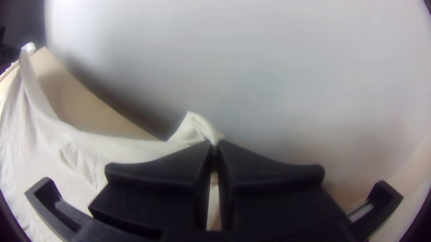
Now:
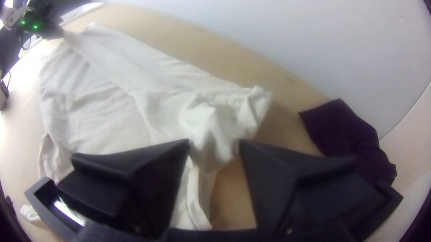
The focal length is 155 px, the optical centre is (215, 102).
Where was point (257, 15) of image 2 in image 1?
[191, 63]
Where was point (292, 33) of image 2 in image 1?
[260, 96]
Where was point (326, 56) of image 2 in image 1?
[321, 127]
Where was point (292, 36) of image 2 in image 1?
[260, 101]
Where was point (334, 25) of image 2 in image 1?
[344, 74]
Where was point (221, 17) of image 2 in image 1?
[137, 68]
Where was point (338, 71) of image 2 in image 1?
[336, 144]
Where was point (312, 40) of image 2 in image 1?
[298, 105]
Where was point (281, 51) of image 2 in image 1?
[239, 125]
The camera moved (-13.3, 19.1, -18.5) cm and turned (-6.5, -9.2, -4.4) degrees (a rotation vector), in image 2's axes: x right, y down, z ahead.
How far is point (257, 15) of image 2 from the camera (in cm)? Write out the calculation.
Match in image 1: (191, 63)
Lens distortion: too large to triangulate
Estimated depth ≈ 43.3 cm
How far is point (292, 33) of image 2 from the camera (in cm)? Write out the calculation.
Match in image 1: (260, 96)
Lens distortion: too large to triangulate
Estimated depth ≈ 41.5 cm
